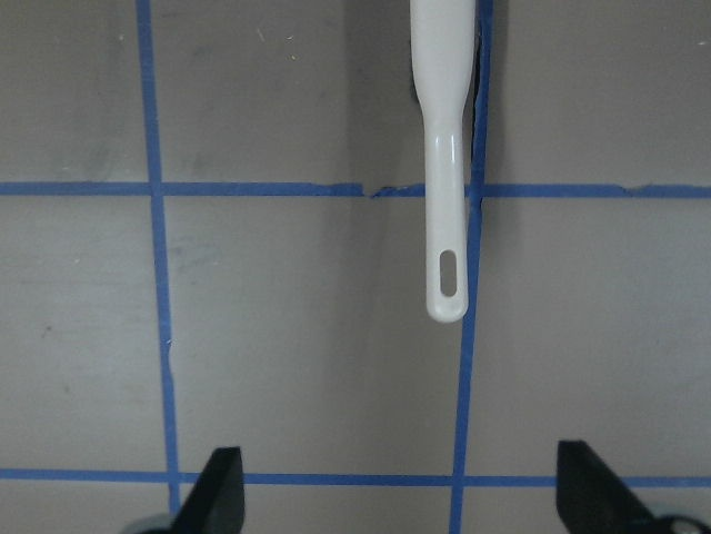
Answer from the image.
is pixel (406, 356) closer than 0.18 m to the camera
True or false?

false

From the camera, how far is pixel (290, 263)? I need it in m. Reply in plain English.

Approximately 0.393 m.

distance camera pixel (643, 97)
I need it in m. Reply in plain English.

The depth is 0.364 m.

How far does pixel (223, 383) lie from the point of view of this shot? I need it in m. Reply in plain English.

Depth: 0.415 m.

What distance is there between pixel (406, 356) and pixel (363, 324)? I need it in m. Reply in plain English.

My estimate is 0.043 m.

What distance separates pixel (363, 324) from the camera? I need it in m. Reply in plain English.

I'd say 0.403 m.

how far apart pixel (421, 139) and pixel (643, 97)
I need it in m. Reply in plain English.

Around 0.159 m, point to point.

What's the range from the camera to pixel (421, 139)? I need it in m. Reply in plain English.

Estimated at 0.373 m.

